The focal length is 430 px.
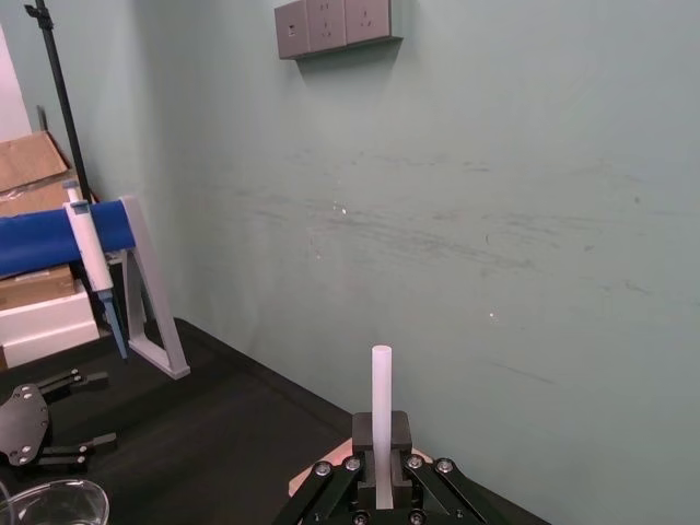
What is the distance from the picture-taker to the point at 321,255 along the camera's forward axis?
0.931 meters

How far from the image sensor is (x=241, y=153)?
40.34 inches

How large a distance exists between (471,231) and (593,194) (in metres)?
0.181

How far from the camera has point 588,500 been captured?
0.670m

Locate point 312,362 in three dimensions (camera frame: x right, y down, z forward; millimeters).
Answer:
(-103, 228, 1058)

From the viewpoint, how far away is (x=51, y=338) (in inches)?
58.09

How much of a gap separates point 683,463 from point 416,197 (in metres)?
0.530

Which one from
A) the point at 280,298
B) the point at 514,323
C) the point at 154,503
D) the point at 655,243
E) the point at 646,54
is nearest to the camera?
the point at 154,503

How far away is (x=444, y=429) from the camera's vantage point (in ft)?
2.722

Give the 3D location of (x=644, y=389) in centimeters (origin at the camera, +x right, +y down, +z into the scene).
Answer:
(39.0, 16.2, 57.3)

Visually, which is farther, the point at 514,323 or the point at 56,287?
the point at 56,287

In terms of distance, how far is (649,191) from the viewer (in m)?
0.513

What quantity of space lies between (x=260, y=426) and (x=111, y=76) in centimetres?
134.6

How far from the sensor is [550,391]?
0.662 m

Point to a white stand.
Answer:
(167, 312)

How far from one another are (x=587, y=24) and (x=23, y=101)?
8.012 feet

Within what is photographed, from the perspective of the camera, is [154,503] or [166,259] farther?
[166,259]

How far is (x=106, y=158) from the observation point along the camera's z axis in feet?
5.168
